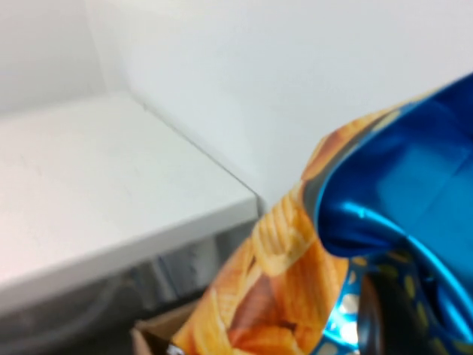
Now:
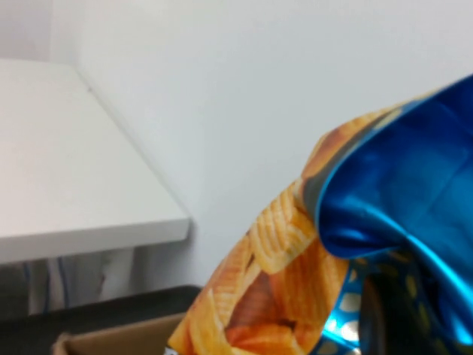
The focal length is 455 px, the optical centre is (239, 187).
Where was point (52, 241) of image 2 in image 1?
[139, 247]
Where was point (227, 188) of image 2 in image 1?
[281, 160]
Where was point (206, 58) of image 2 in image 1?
[229, 42]
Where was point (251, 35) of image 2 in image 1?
[262, 6]
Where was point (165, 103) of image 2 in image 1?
[207, 97]
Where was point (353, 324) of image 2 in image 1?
moved
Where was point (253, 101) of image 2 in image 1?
[280, 69]
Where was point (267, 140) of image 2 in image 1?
[302, 102]
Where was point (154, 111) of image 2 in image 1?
[200, 108]
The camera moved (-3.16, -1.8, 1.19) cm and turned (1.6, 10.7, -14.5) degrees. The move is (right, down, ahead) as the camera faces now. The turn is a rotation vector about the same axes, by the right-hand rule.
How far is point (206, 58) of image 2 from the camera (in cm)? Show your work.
In image 1: (229, 42)
Lens distortion: small
Without the rotation = (229, 42) rotated by (-1.6, -10.7, 14.5) degrees = (180, 45)
Parallax in x = 180 - 206 = -26 px
Pixels from centre = 180 - 239 = -59 px
Depth = (focal length · move right - pixels from centre · move ahead) / parallax = (455 · (-3.16) - (-59) · 1.19) / (-26) = (-1437.8 - (-70.21)) / (-26) = -1367.59 / (-26) = 52.6 cm
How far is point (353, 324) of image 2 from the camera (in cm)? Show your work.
In image 1: it moved, so can't triangulate
Estimated depth ≈ 11.7 cm
